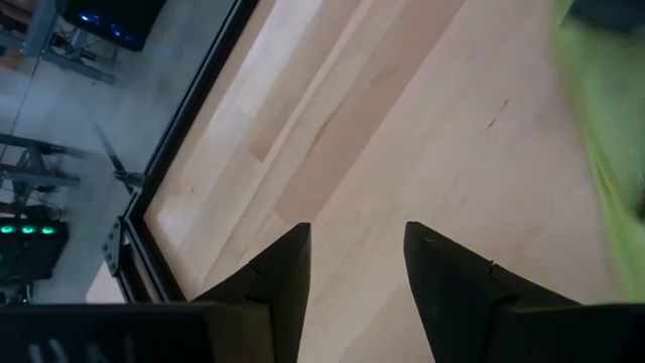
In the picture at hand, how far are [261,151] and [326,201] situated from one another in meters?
0.102

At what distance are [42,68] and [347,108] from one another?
488.1 centimetres

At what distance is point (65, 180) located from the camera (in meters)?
2.828

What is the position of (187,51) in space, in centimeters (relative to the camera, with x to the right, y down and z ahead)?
(-92.5, -89.6, 218.2)

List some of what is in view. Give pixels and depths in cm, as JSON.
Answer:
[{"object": "towel", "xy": [605, 121], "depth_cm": 19.2}]

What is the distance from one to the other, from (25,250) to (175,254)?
3144 mm

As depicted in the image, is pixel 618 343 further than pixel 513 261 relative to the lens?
No

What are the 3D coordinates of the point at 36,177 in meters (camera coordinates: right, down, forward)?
(-2.368, -0.058, 2.646)

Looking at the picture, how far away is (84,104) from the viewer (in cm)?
302.3

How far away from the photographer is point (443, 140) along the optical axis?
0.244 metres

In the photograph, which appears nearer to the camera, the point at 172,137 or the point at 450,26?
the point at 450,26

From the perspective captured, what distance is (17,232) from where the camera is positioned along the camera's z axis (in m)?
2.567

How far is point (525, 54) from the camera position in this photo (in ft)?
0.728

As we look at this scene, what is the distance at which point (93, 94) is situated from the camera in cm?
295.1

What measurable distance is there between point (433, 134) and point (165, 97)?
94.49 inches

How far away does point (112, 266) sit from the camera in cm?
44.9

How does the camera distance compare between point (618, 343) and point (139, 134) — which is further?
point (139, 134)

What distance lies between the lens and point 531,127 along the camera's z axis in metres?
0.213
